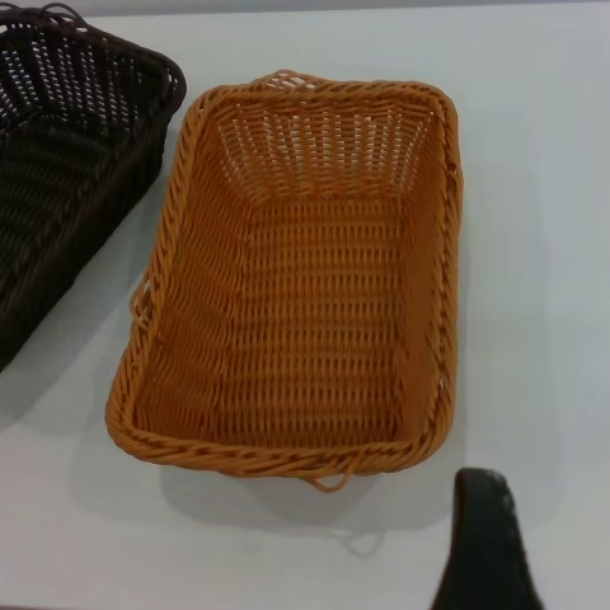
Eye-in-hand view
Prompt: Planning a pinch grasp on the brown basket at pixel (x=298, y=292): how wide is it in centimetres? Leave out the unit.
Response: 19.2

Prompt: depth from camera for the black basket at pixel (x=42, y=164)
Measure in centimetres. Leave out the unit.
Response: 62.9

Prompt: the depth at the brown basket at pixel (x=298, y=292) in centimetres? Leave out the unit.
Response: 54.7

